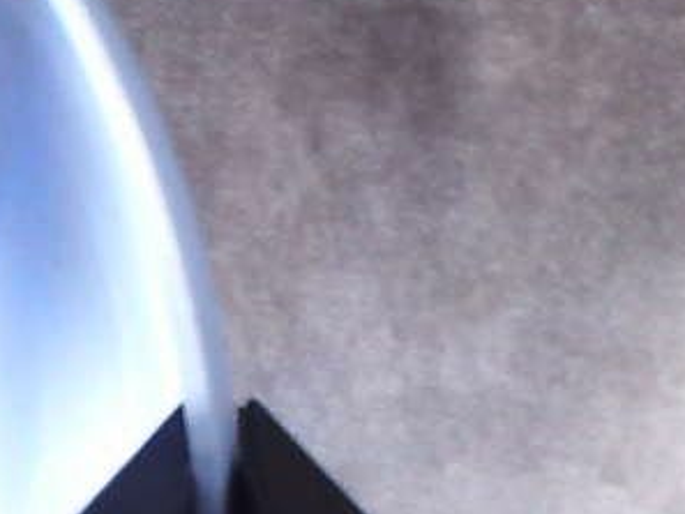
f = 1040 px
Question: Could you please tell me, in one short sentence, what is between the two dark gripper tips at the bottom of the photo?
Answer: The rim of the shiny, pale bluish-white curved object is between the two dark gripper tips.

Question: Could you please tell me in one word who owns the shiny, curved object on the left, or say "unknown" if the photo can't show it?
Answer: Unknown

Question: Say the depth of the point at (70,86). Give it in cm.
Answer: 13.0

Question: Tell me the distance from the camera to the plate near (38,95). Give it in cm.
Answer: 13.5

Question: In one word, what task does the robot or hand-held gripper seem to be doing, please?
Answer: Grasping

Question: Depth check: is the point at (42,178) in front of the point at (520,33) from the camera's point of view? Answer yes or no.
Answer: yes

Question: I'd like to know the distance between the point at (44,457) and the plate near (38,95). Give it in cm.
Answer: 5.1

